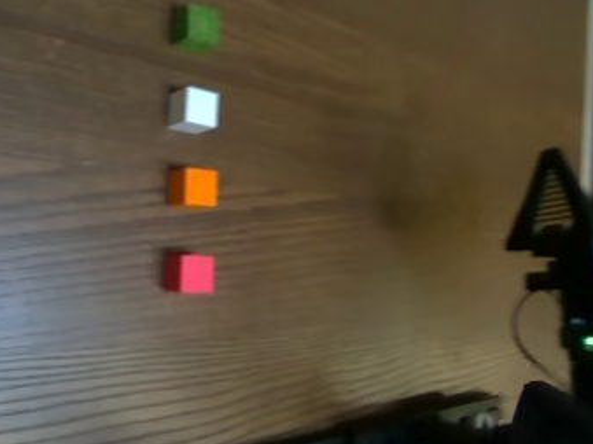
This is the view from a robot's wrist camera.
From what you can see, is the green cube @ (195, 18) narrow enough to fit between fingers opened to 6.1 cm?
Yes
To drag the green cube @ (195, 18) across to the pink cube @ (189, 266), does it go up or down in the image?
down
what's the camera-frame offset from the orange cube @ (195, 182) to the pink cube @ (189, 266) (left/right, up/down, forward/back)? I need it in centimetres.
0.3 left, 5.9 down and 0.7 back
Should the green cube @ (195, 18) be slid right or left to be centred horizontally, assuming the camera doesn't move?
right
